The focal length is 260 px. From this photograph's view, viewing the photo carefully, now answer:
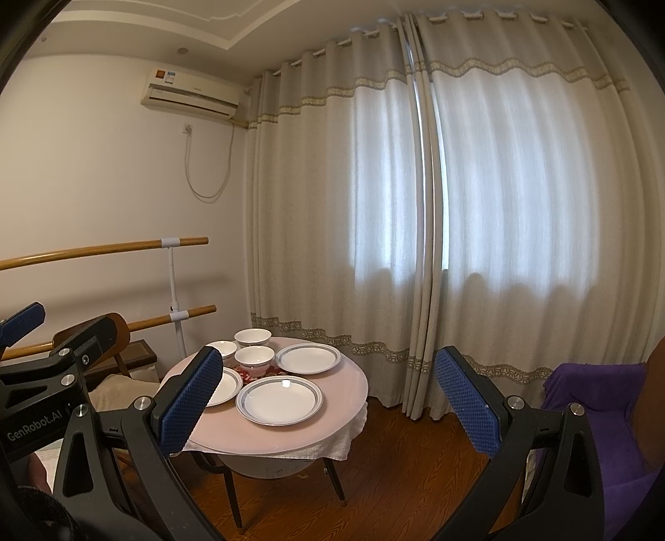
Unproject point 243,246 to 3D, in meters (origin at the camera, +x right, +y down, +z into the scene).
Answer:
(-0.782, -0.287, 2.300)

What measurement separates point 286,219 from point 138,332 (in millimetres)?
1412

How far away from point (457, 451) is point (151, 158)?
2.823 m

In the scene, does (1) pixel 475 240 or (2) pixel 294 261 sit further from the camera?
(2) pixel 294 261

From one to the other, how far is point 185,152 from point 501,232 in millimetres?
2302

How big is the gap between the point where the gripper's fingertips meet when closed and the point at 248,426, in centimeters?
49.6

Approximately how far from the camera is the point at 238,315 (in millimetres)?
2264

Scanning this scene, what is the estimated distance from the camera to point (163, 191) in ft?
5.296

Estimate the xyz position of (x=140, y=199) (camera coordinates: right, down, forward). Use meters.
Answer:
(-1.378, -0.570, 1.465)

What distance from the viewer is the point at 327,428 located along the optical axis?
1.617ft

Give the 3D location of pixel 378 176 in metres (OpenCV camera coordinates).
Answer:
(0.290, -0.580, 1.386)

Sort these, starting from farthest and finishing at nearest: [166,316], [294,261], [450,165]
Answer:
[294,261] > [166,316] > [450,165]

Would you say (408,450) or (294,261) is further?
(294,261)

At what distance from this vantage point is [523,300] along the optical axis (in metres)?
1.007

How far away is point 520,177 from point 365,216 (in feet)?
2.984

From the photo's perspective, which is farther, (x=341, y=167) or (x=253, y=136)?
(x=253, y=136)

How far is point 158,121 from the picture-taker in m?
1.460

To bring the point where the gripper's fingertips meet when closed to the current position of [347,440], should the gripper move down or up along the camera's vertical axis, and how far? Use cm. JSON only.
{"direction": "down", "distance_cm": 32.9}

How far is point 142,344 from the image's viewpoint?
141.6 centimetres

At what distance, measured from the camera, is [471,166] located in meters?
1.086

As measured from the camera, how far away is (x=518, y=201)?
96.5cm

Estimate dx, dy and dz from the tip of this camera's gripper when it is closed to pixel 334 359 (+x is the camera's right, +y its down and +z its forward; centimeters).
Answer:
(2.1, 21.9, 63.9)

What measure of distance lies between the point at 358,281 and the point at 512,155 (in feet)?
3.689

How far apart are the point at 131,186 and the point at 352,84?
5.677 ft

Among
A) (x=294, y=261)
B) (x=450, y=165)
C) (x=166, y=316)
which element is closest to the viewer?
(x=450, y=165)

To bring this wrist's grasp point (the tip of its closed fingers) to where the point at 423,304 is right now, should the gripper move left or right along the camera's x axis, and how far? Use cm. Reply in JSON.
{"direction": "right", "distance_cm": 49.6}

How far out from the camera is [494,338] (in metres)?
1.106
